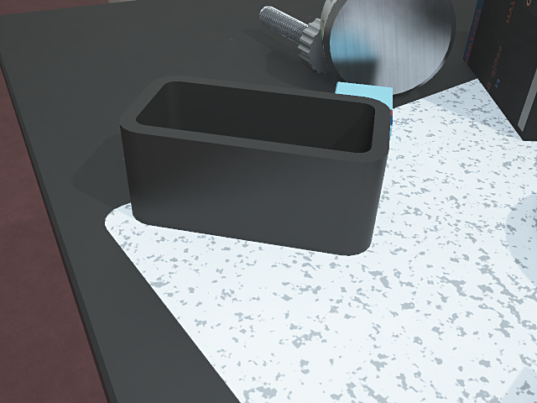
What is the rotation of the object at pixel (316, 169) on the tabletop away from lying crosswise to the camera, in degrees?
11 degrees.

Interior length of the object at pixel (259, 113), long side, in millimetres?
103 mm.

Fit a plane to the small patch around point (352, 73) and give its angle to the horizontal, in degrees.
90 degrees.

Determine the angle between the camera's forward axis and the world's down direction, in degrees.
54 degrees.

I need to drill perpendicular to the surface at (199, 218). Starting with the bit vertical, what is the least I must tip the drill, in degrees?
90 degrees.

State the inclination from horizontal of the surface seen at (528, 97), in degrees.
90 degrees.

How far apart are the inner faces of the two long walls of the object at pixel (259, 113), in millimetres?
47 mm.

